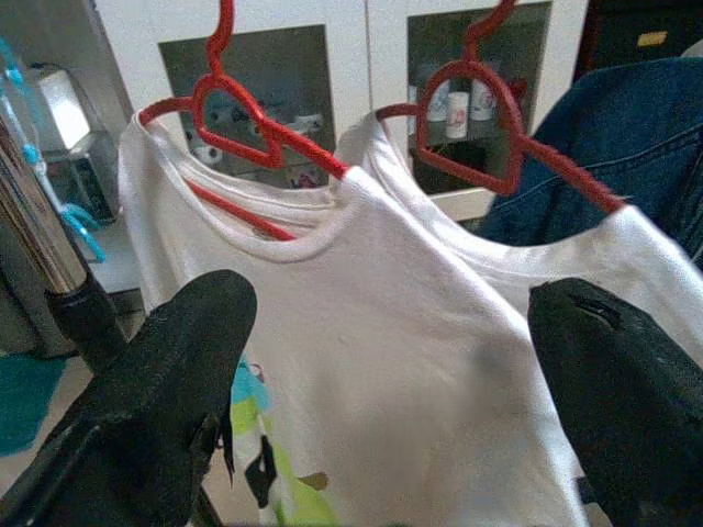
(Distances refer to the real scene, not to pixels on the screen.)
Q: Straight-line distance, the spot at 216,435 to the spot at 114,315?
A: 238 millimeters
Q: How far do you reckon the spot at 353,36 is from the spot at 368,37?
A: 25 millimeters
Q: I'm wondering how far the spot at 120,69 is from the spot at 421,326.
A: 653 millimeters
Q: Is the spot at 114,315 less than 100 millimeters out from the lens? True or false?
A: false
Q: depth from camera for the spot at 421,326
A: 178 millimeters
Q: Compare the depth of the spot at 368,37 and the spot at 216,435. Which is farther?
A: the spot at 368,37
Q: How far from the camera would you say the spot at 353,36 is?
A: 704 millimeters
